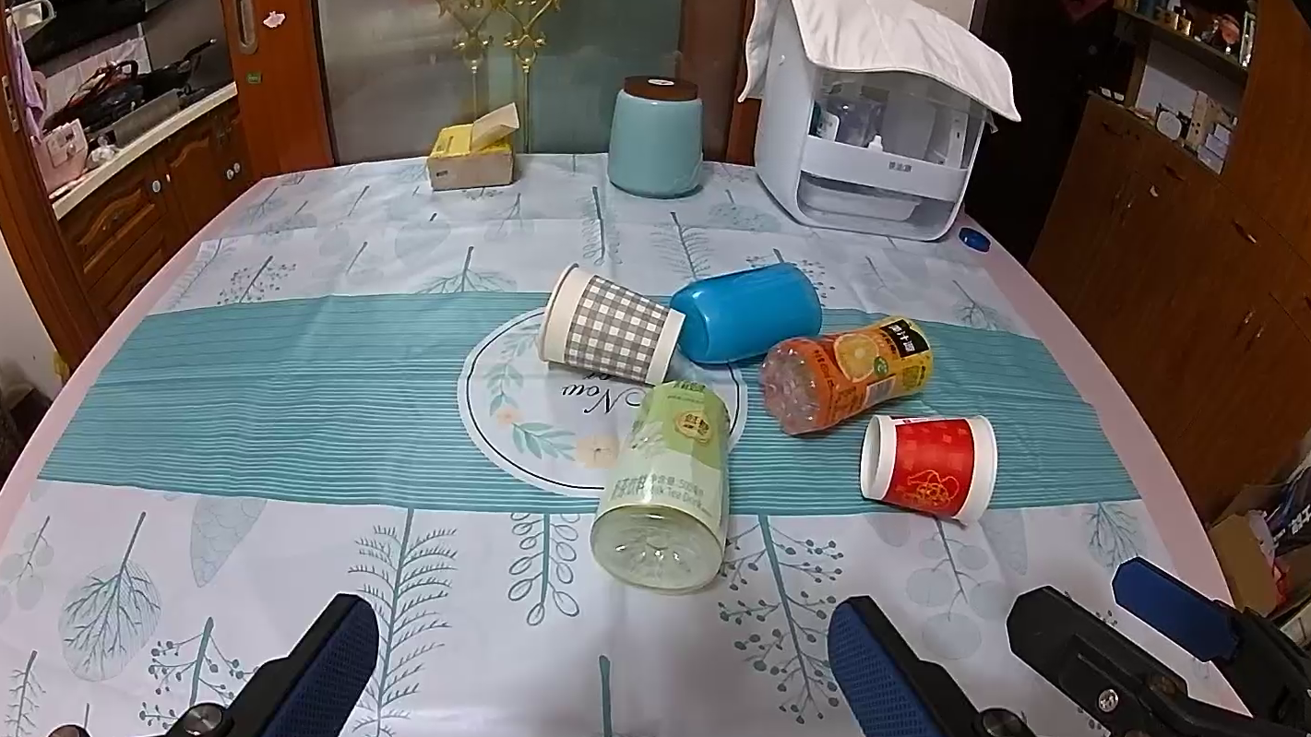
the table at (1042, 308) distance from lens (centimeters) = 53.9
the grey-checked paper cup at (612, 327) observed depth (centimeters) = 35.8
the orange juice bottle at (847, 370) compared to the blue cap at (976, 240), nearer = orange juice bottle
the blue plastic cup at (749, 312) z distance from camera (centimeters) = 38.6
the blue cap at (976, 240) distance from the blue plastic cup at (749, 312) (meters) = 0.525
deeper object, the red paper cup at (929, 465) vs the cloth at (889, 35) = cloth
